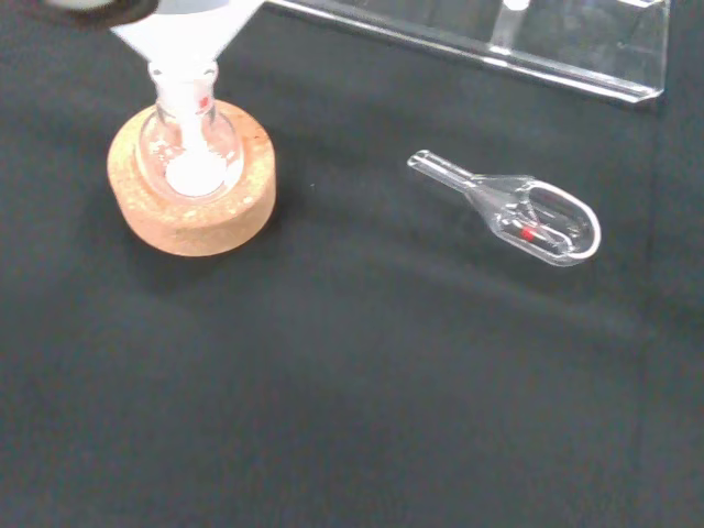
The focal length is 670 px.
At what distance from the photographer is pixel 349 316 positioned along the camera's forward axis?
330mm

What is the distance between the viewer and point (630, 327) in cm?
34.3

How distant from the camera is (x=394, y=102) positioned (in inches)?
15.71

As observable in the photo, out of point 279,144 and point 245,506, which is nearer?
point 245,506

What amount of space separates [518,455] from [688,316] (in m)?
0.122

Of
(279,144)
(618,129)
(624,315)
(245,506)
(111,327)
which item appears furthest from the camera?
(618,129)

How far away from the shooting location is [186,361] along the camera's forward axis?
311 millimetres

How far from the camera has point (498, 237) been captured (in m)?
0.360

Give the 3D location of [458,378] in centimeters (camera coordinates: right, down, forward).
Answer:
(4.9, 5.4, 32.0)

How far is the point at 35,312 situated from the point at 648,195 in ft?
1.076

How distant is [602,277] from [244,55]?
242 millimetres

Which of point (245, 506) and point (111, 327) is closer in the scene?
point (245, 506)

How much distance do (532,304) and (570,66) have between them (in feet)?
0.568

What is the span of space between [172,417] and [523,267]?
0.189 metres

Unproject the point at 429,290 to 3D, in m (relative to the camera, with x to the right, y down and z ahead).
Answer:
(0.038, 0.013, 0.341)

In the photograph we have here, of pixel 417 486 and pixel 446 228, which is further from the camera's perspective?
pixel 446 228

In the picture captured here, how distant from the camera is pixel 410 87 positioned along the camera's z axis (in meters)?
0.406

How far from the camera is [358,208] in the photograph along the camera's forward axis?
36.1 centimetres

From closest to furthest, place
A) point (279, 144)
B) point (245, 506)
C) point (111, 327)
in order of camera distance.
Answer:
point (245, 506)
point (111, 327)
point (279, 144)

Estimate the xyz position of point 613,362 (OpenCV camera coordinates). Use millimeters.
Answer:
(127, 48, 332)

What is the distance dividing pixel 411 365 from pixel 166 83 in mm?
167

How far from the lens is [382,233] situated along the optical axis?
1.164ft

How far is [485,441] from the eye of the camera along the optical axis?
0.307m
